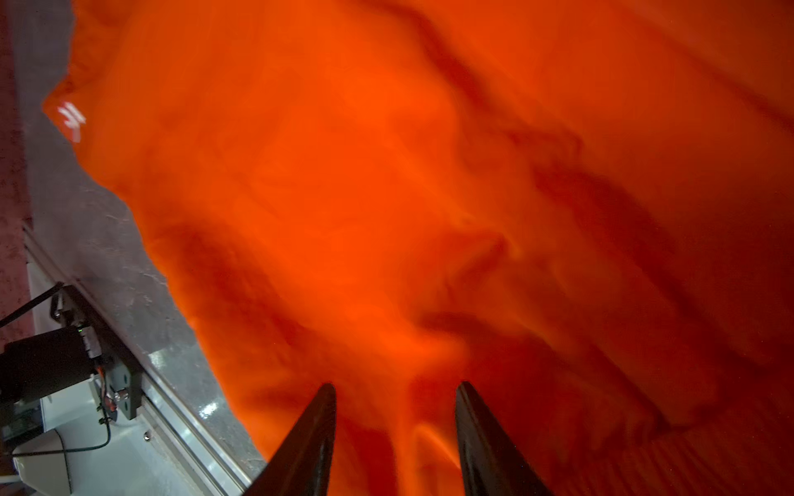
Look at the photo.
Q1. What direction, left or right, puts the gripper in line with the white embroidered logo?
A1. left

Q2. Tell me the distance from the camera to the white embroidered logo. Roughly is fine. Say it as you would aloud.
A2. twenty-five centimetres

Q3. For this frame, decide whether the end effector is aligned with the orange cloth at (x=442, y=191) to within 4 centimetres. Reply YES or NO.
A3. NO

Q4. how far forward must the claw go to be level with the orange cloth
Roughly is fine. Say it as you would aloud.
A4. four centimetres

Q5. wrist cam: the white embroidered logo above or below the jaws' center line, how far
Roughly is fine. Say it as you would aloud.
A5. seven centimetres up

